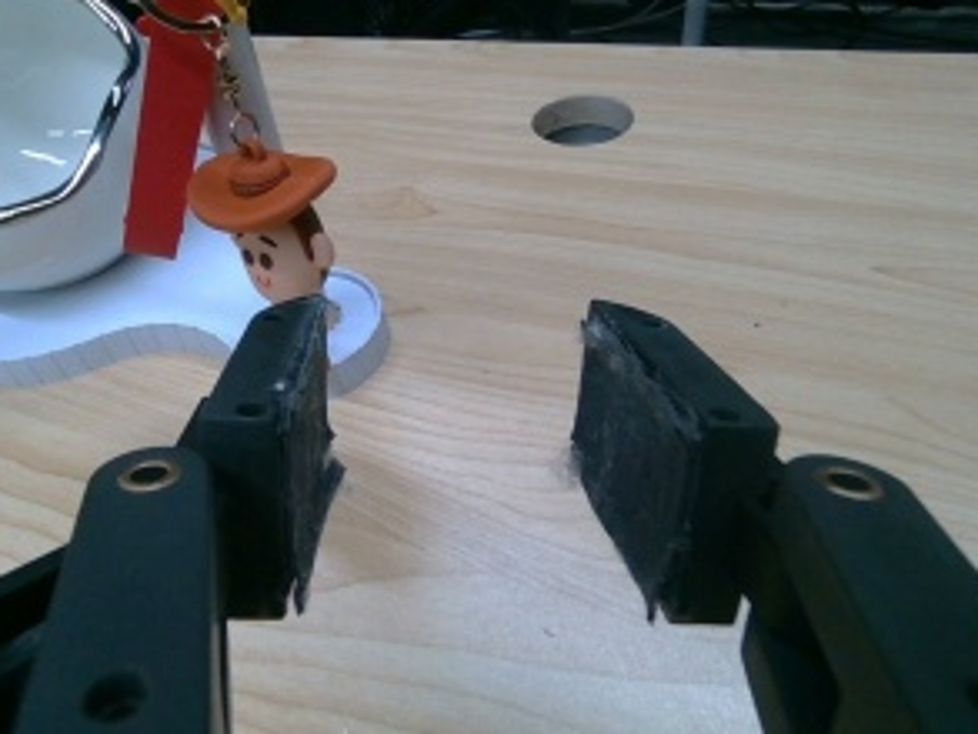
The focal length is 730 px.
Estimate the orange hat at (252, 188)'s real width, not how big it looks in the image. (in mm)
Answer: Just about 35 mm.
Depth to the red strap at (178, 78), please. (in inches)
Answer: It's 7.3 in away.
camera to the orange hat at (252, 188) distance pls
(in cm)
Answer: It's about 18.8 cm away.
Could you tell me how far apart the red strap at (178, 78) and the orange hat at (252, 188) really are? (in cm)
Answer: 3.3 cm or so.
